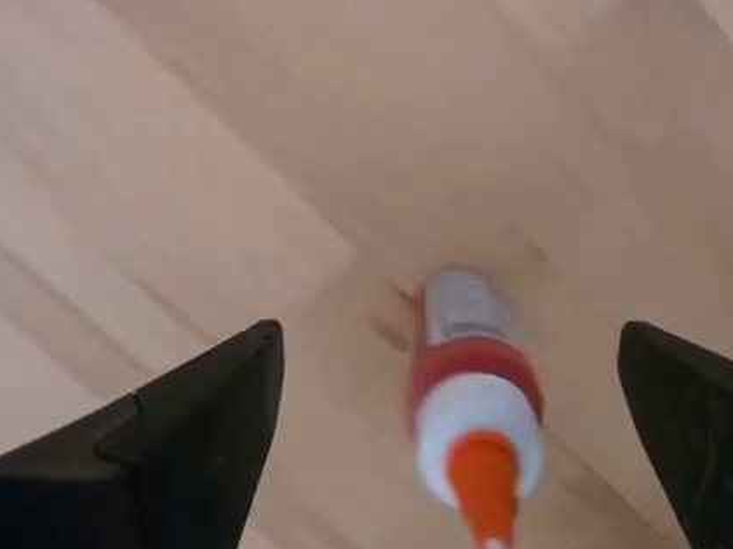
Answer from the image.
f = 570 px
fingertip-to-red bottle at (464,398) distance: 2.6 cm.
